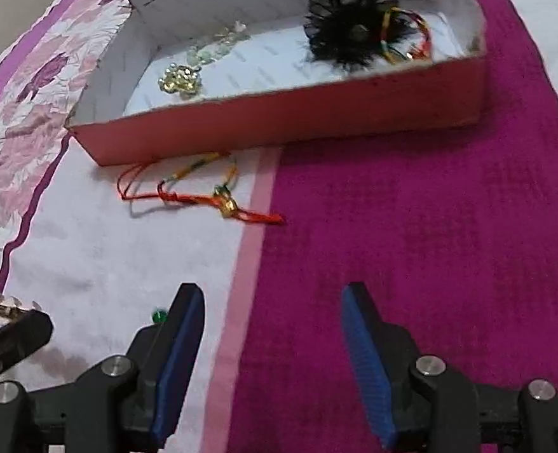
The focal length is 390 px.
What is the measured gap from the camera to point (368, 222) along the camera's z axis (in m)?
0.19

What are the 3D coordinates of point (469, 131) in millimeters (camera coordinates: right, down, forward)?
(110, -52, 199)

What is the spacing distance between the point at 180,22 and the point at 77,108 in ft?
0.48

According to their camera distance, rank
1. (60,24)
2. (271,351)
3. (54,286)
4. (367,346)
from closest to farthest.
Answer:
(367,346)
(271,351)
(54,286)
(60,24)

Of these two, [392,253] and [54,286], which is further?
[54,286]

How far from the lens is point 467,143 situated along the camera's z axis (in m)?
0.20

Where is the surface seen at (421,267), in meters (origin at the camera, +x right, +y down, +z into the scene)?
(0.065, 0.020, 0.170)

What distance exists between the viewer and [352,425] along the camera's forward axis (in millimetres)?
144

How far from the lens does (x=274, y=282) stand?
0.19 m

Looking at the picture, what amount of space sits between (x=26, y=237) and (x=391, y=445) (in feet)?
0.99

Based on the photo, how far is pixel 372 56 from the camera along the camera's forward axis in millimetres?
252

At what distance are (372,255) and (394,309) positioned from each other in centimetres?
2.9

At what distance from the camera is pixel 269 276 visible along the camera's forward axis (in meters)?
0.19

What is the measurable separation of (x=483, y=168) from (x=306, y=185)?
9.8cm

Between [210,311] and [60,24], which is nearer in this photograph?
[210,311]

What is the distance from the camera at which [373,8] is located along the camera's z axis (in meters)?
0.24

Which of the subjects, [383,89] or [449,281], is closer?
[449,281]

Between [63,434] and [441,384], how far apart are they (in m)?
0.08

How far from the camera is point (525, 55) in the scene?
210 mm

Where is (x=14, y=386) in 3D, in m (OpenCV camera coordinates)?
(-0.056, 0.036, 0.065)

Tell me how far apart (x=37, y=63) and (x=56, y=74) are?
0.434 feet

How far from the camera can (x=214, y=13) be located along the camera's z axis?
320 mm

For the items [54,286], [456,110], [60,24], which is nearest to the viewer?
[456,110]
